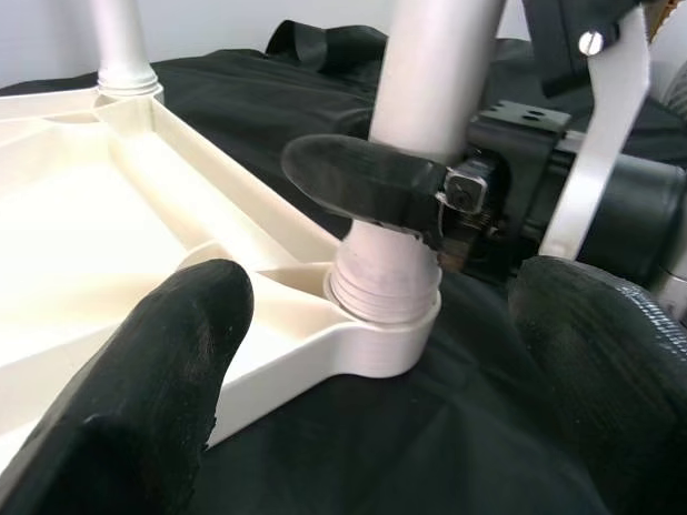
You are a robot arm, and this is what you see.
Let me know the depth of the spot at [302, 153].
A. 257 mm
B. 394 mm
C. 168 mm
C
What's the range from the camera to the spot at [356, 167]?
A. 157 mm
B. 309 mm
A
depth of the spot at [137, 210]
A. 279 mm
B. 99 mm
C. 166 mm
A
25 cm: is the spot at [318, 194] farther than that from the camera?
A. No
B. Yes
A
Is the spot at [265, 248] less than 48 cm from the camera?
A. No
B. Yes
B
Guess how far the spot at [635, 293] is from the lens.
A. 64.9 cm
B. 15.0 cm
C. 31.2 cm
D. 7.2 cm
D
